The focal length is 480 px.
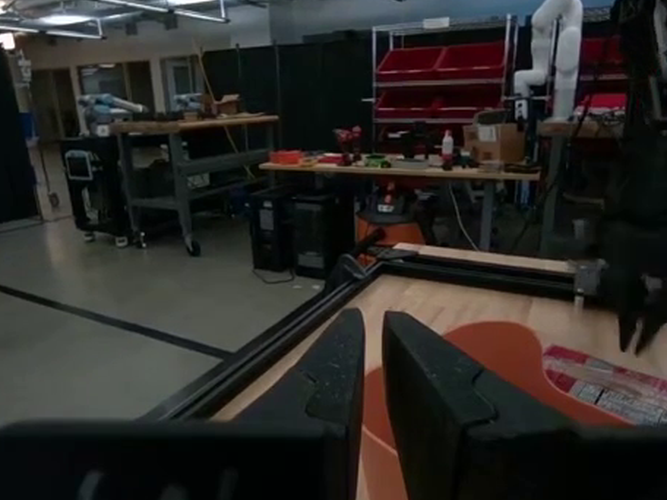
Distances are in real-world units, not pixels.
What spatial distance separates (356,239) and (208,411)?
2556 millimetres

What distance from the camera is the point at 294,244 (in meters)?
2.97

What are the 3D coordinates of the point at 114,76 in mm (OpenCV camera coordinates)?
(-2352, -1864, 5074)

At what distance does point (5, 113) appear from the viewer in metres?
3.74

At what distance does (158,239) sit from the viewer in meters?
3.75

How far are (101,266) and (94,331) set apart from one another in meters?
0.99

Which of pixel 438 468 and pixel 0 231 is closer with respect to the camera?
pixel 438 468

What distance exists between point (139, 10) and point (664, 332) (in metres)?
5.64

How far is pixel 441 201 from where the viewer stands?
3.00 meters

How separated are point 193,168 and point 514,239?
2.23 m

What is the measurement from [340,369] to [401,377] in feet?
0.06

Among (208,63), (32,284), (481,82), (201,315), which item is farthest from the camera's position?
(208,63)

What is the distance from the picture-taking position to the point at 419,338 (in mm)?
86

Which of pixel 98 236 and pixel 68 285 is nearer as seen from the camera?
pixel 68 285

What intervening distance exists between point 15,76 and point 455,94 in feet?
11.38

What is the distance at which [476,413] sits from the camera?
61 mm

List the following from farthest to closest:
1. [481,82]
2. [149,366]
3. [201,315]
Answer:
[481,82] > [201,315] > [149,366]

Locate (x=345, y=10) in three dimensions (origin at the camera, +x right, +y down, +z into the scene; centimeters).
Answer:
(12.6, -241.6, 477.1)

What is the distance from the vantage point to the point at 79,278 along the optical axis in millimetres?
2964

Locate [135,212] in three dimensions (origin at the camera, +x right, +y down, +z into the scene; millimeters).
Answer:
(-1478, -277, 3527)

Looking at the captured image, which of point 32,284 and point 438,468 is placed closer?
point 438,468

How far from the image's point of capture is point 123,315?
2.47 meters

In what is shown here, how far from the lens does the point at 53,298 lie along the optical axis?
2674mm
